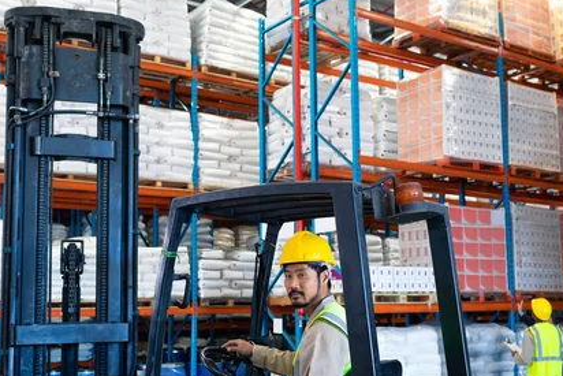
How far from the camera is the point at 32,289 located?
3.56 metres

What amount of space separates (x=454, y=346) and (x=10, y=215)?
2087mm

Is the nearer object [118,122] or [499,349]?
[118,122]

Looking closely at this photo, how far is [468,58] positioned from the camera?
9.93m

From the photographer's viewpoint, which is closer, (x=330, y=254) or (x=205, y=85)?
(x=330, y=254)

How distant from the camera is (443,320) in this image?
3046mm

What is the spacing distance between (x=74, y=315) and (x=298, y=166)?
16.6ft

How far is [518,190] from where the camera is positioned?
11.3 m

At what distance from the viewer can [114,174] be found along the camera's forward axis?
3791 millimetres

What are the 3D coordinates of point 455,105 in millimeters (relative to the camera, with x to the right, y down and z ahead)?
(2018, -949, 8934)

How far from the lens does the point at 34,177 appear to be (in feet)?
12.0

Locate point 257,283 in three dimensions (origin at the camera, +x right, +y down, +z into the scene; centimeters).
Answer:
(-11, 44, 357)

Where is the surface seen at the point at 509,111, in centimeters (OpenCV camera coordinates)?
(281, -95, 952)

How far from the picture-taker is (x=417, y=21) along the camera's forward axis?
30.8 ft

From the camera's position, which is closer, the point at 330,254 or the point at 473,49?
the point at 330,254

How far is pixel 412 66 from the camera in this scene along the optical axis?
407 inches

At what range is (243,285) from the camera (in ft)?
35.0

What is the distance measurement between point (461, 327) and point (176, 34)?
8432 mm

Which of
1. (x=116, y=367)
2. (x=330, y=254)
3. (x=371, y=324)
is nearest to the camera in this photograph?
(x=371, y=324)

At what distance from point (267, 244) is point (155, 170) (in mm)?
6755

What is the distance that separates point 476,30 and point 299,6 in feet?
7.20

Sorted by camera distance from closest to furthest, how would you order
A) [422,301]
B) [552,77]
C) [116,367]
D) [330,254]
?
[330,254]
[116,367]
[422,301]
[552,77]

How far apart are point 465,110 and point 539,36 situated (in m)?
2.00
